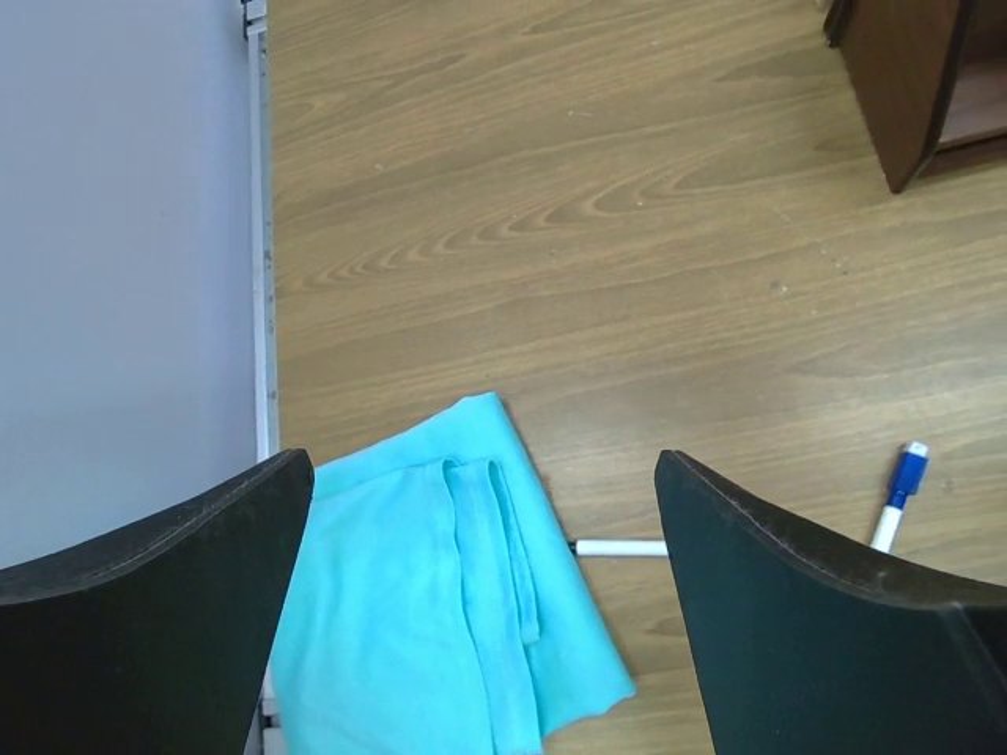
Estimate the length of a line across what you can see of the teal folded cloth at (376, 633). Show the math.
True span ≈ 20.6 cm
Endpoints: (274, 681), (567, 546)
Span in pixels = √((567 - 274)² + (681 - 546)²) = 323 px
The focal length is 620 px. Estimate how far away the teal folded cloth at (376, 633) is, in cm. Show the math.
Distance from the camera = focal length · true span / span in pixels = 620 · 20.6 / 323 = 39.5 cm
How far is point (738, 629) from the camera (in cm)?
9.7
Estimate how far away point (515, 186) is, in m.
0.459
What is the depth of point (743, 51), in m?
0.444
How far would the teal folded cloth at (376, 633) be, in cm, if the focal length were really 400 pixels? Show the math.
Distance from the camera = focal length · true span / span in pixels = 400 · 20.6 / 323 = 25.5 cm
